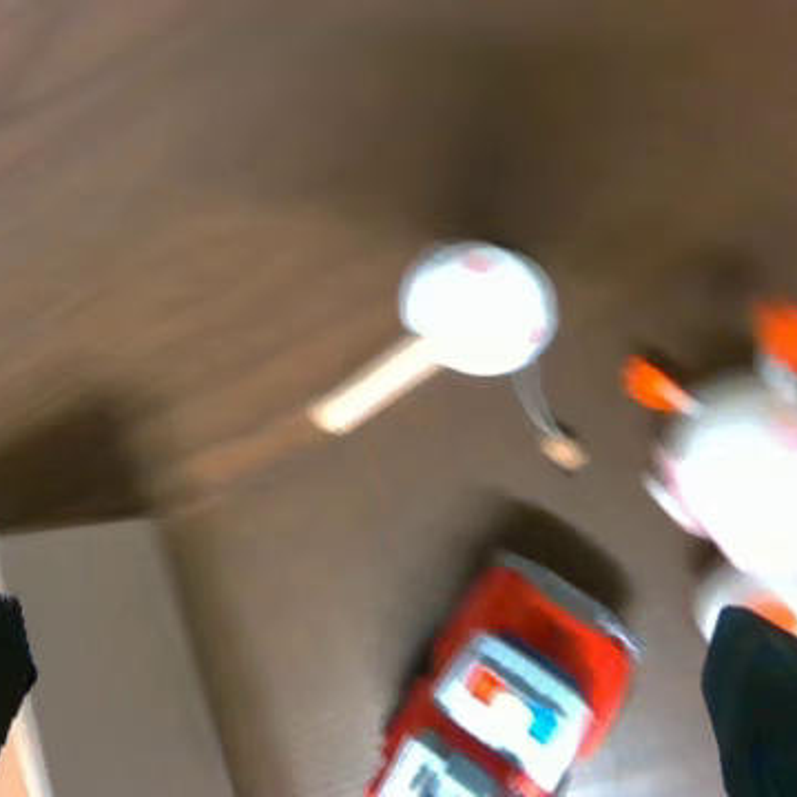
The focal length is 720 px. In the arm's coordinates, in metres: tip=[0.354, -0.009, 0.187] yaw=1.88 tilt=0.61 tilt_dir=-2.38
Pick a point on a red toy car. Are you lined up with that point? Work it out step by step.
Red toy car: pixel (508, 711)
Going straight down, the gripper lands at: (508, 539)
Gap right in the image ≈ 0.007 m
Gap up in the image ≈ -0.044 m
Image right, in the arm's axes = (cos(yaw), sin(yaw)) = (cos(1.88), sin(1.88)) = (-0.304, 0.953)
Image up, in the arm's axes = (-sin(yaw), cos(yaw)) = (-0.953, -0.304)
Move = gap right × image right + gap up × image up = 0.007 × (-0.304, 0.953) + (-0.044) × (-0.953, -0.304) = (0.040, 0.020) m
Target = tip + move = (0.354, -0.009) + (0.040, 0.020) = (0.394, 0.011) m
Distance to move = √(0.040² + 0.020²) = 0.045 m
Lined up (within 0.02 m)? 0.045 ≥ 0.02, so no
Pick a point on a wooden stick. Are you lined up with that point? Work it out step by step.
Wooden stick: pixel (404, 364)
Going straight down, the gripper lands at: (508, 539)
Gap right in the image ≈ -0.038 m
Gap up in the image ≈ 0.069 m
Image right, in the arm's axes = (cos(yaw), sin(yaw)) = (cos(1.88), sin(1.88)) = (-0.304, 0.953)
Image up, in the arm's axes = (-sin(yaw), cos(yaw)) = (-0.953, -0.304)
Move = gap right × image right + gap up × image up = -0.038 × (-0.304, 0.953) + 0.069 × (-0.953, -0.304) = (-0.054, -0.057) m
Target = tip + move = (0.354, -0.009) + (-0.054, -0.057) = (0.300, -0.066) m
Distance to move = √((-0.054)² + (-0.057)²) = 0.079 m
Lined up (within 0.02 m)? 0.079 ≥ 0.02, so no
